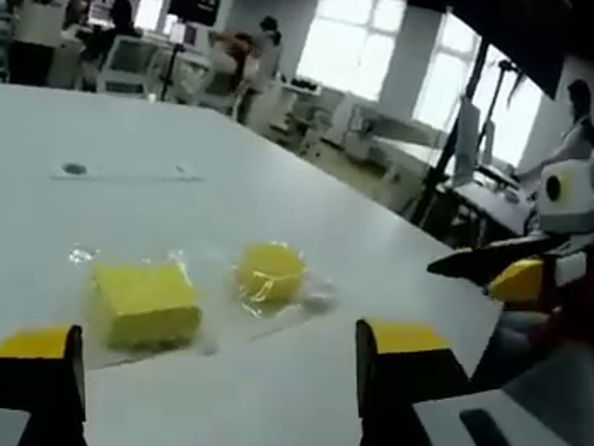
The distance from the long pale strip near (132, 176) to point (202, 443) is 18.3 inches.
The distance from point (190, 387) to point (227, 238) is 10.7 inches.
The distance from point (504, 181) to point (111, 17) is 122.9 inches.
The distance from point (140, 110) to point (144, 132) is 9.4 inches.
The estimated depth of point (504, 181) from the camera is 67.9 inches.
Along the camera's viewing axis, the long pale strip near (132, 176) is 22.1 inches out.
